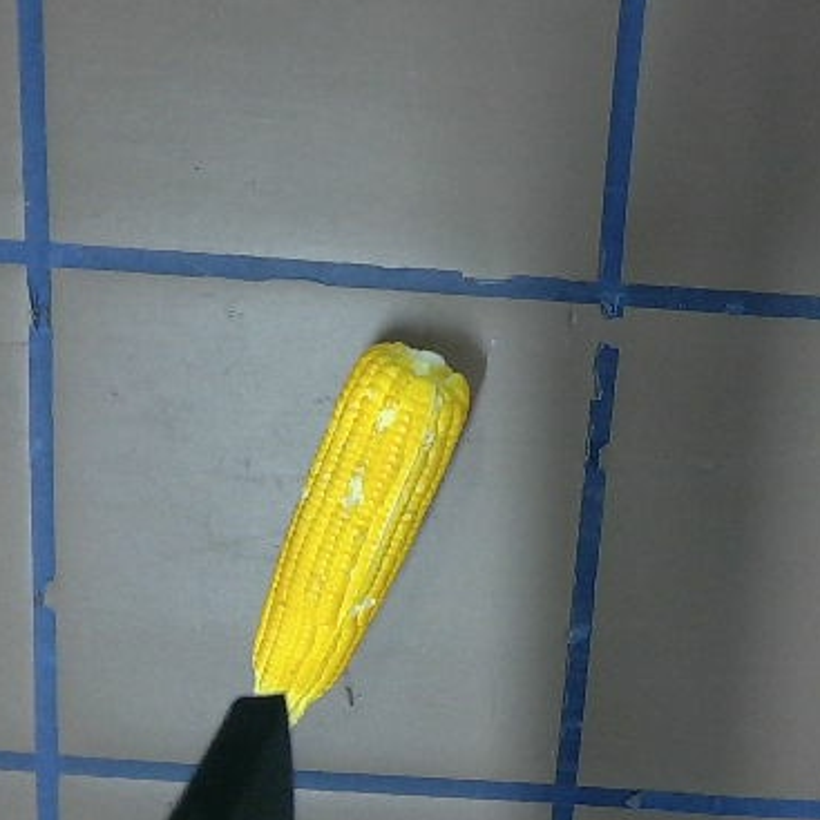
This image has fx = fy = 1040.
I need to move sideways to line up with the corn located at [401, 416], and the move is 2.3 in to the left.
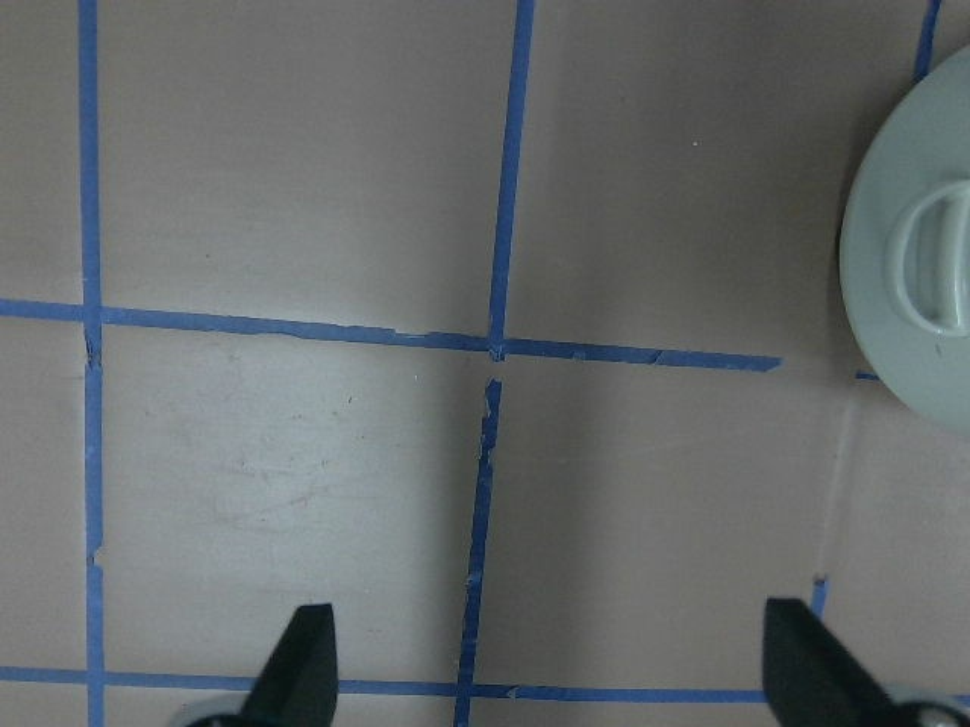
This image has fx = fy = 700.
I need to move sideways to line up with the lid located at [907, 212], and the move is 7.0 in to the right.
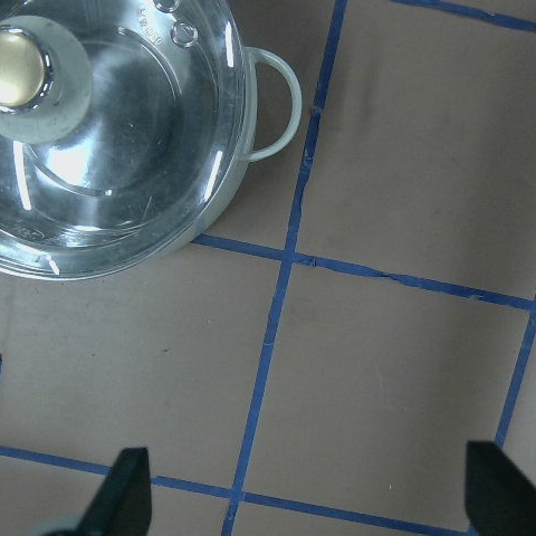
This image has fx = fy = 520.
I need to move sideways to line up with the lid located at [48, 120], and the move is 5.2 in to the left.
